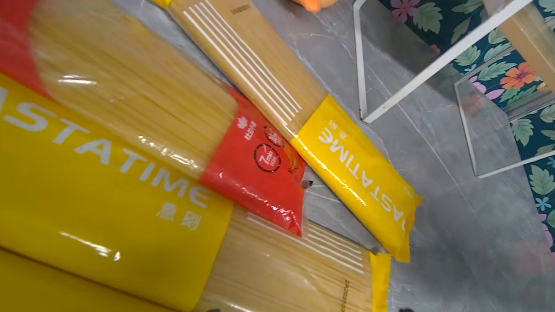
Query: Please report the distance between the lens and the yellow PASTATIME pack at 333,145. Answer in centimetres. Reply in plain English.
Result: The estimated depth of the yellow PASTATIME pack at 333,145 from the camera is 23.8 cm.
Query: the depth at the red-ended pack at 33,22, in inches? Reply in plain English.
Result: The depth of the red-ended pack at 33,22 is 5.2 in.
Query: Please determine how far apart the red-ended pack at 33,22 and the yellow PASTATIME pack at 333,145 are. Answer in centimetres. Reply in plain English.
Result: In the real scene, the red-ended pack at 33,22 and the yellow PASTATIME pack at 333,145 are separated by 19.7 cm, point to point.
